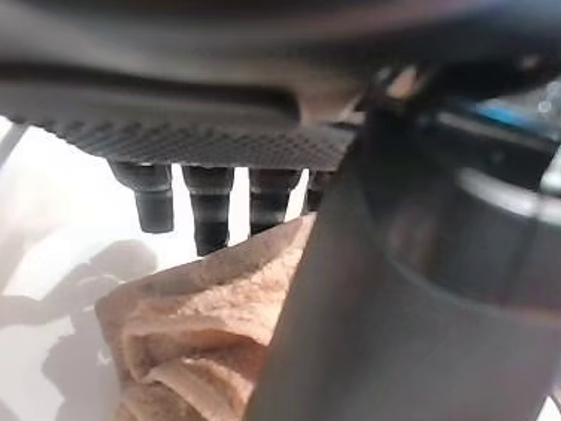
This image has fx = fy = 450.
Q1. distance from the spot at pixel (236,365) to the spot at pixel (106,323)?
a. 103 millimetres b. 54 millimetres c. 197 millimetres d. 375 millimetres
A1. b.

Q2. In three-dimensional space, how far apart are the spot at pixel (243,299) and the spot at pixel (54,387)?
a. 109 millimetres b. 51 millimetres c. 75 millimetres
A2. c.

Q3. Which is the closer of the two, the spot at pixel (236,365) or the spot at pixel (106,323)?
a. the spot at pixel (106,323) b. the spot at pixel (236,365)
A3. b.

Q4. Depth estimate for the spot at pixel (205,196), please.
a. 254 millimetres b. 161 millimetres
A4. b.

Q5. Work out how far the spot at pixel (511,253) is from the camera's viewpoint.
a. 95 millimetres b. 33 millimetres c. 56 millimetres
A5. c.

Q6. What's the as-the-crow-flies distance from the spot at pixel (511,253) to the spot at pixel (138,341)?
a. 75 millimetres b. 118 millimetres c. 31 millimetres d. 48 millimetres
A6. b.

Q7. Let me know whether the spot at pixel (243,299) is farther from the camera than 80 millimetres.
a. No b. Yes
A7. b.

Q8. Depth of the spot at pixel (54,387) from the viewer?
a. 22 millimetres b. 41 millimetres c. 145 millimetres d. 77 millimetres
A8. c.

